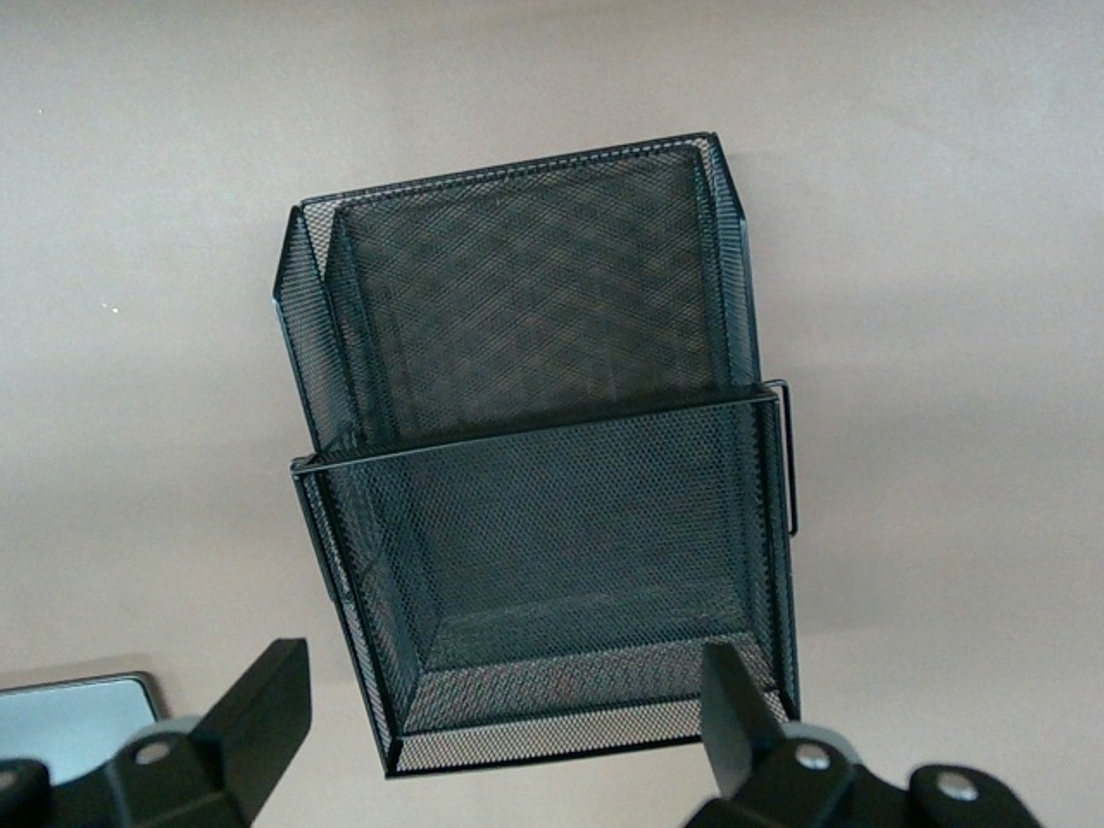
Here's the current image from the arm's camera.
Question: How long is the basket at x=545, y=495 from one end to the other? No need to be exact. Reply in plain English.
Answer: Around 36 cm long.

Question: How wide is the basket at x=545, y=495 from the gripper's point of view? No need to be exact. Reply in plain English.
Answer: Around 26 cm, I'd say.

